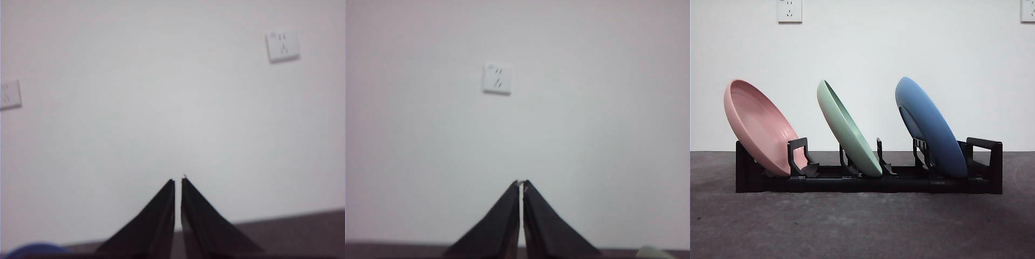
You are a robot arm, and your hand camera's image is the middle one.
Could you tell me whether the wall socket at (497, 79) would fit into a gap 160 mm wide? True or false? Answer: true
What is the depth value of the wall socket at (497, 79)? Answer: about 746 mm
